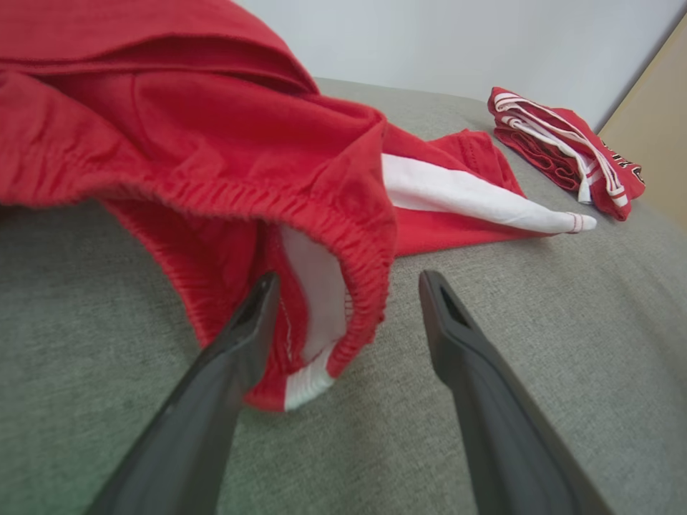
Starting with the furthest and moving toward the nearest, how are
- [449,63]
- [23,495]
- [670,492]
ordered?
[449,63] → [670,492] → [23,495]

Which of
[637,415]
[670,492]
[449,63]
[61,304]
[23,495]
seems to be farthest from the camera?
[449,63]

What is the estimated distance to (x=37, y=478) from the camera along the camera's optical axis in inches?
2.87

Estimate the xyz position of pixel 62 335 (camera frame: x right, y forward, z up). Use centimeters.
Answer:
(-8.0, 9.5, -2.2)

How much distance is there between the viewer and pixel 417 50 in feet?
1.93

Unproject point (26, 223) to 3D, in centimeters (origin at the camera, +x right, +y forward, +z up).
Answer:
(-11.0, 11.7, 1.2)

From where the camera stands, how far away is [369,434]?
11.1cm

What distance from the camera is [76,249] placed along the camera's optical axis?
0.12 metres

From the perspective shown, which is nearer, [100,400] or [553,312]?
[100,400]

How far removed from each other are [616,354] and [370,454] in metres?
0.16

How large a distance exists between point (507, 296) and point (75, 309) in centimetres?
18.6

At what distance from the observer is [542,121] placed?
310 millimetres

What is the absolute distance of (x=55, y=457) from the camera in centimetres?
7.7

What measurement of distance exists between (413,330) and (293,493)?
0.08 meters

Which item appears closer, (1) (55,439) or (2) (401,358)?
(1) (55,439)

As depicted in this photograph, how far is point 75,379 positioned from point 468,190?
0.18 meters

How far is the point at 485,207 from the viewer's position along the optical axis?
0.622ft

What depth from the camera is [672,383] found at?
0.18m

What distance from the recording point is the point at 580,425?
14.3 centimetres

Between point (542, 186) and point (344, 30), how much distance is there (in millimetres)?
380

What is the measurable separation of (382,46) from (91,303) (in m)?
0.58

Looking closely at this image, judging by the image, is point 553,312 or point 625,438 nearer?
point 625,438

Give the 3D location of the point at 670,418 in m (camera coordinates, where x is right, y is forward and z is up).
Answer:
(0.166, 0.164, -0.081)
